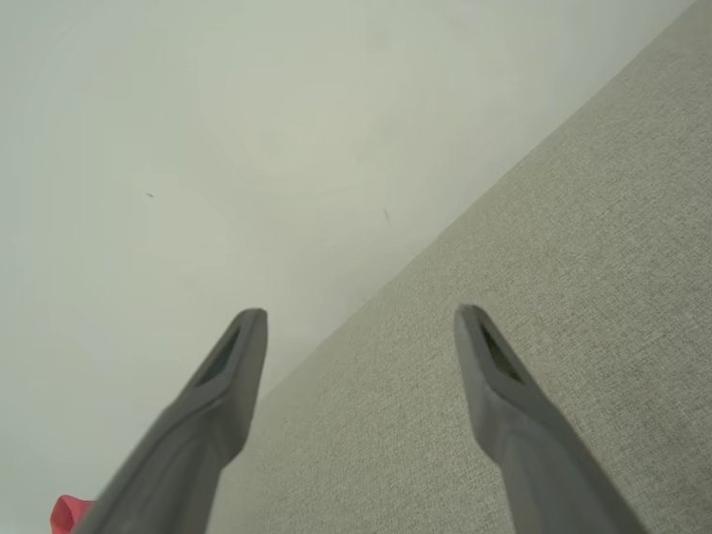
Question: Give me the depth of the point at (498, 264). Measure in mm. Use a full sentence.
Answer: The distance between the lens and the point at (498, 264) is 317 millimeters.

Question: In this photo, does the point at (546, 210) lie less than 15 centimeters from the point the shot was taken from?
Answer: no

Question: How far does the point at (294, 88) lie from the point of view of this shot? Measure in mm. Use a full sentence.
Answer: The point at (294, 88) is at a depth of 553 millimeters.

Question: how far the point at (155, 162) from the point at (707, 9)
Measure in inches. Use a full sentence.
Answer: Measured in 3D, the distance from the point at (155, 162) to the point at (707, 9) is 22.6 inches.

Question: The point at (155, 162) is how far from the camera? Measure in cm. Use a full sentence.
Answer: The camera is separated from the point at (155, 162) by 60.3 centimeters.

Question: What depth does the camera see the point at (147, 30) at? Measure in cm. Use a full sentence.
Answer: The point at (147, 30) appears at a camera distance of 53.6 centimeters.

